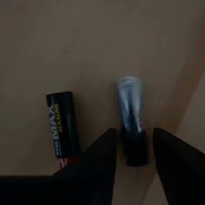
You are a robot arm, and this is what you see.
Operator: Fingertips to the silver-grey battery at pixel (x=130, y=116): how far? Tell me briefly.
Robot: Close to 0.5 inches.
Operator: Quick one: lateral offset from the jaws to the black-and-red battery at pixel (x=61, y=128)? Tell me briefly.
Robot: That's 1.6 inches left.
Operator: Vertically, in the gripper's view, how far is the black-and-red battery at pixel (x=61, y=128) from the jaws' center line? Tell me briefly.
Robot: Nudge it 0.4 inches up.
